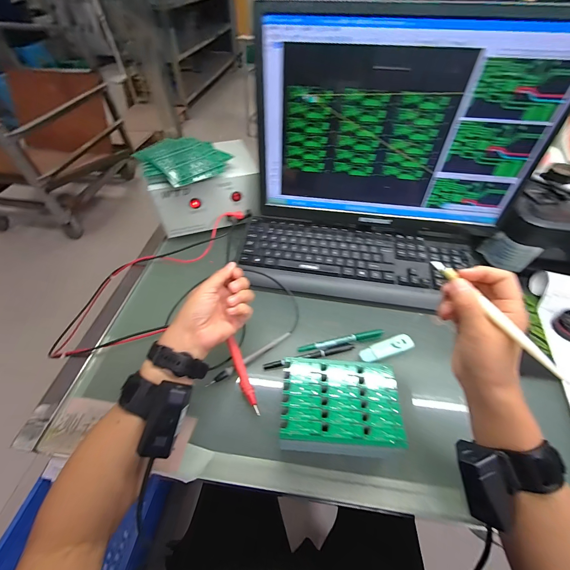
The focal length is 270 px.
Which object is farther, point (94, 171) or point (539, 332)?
point (94, 171)

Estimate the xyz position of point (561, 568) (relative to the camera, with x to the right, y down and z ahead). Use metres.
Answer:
(0.230, 0.235, 0.223)

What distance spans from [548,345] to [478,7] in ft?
1.569

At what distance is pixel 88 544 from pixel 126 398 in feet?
0.413

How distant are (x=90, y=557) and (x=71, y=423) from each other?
156 mm

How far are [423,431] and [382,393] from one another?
21.2 centimetres

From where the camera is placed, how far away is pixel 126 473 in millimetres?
271

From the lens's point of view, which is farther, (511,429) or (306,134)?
(306,134)

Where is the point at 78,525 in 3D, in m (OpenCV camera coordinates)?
(-0.190, 0.222, 0.247)

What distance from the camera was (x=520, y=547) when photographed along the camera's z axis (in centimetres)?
24.9

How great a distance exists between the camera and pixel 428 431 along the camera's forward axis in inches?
17.08

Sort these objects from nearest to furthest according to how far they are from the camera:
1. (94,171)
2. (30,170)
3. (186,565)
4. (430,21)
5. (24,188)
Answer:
(430,21) < (186,565) < (30,170) < (94,171) < (24,188)

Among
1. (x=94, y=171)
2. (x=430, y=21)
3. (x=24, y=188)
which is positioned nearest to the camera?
(x=430, y=21)

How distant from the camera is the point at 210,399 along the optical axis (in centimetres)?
36.6

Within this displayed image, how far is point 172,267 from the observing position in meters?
0.562

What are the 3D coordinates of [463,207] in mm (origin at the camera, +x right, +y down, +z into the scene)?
(312, -136, 470)

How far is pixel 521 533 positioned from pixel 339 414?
185mm

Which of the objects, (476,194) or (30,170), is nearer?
(476,194)

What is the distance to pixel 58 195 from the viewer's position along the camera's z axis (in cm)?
161.2

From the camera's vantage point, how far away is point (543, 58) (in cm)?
33.5

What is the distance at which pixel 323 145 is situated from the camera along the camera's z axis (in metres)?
0.436

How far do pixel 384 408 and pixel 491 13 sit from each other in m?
0.479

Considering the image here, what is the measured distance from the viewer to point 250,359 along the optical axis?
15.60 inches
